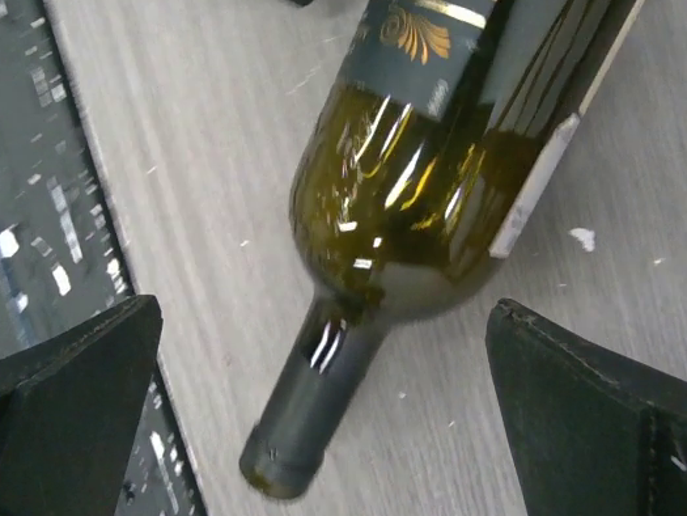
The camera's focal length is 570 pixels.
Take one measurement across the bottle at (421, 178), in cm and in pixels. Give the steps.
Real size ≈ 6.6 cm
Edge pixels: (317, 123), (519, 230)
Apparent size = sqrt((519 - 317)^2 + (230 - 123)^2) = 229 px
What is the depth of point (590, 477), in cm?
9.0
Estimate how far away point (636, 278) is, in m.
0.21
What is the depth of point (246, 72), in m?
0.23
